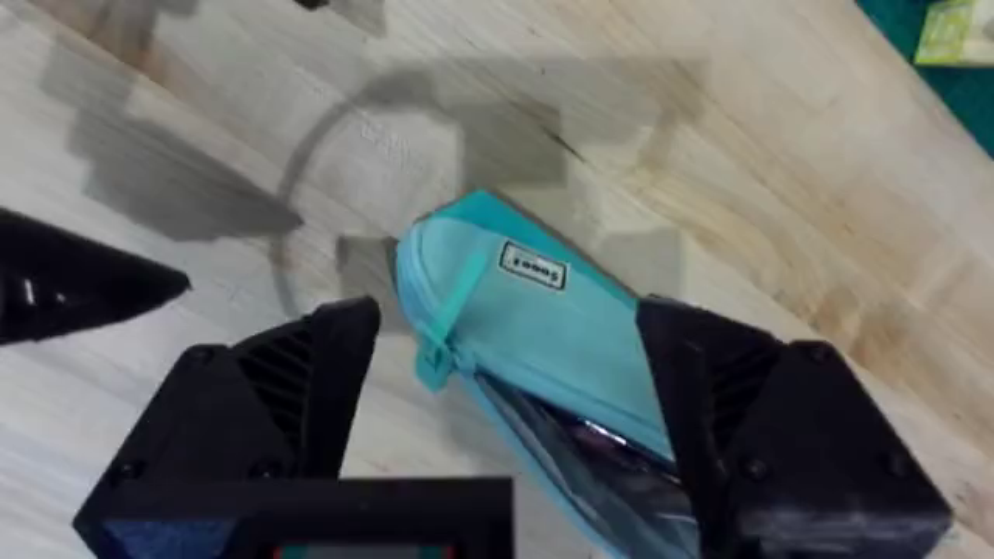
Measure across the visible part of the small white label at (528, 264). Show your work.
Real size ≈ 3.2 cm
Edges: (502, 253), (566, 280)
Size in pixels = √((566 - 502)² + (280 - 253)²) = 69 px
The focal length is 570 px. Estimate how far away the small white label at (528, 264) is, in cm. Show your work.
Distance from the camera = focal length × real size / size in pixels = 570 × 3.2 / 69 = 26.4 cm
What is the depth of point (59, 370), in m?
0.297
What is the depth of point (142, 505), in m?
0.098
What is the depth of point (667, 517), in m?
0.297
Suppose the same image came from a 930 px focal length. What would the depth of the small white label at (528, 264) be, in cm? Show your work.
Distance from the camera = focal length × real size / size in pixels = 930 × 3.2 / 69 = 43.1 cm
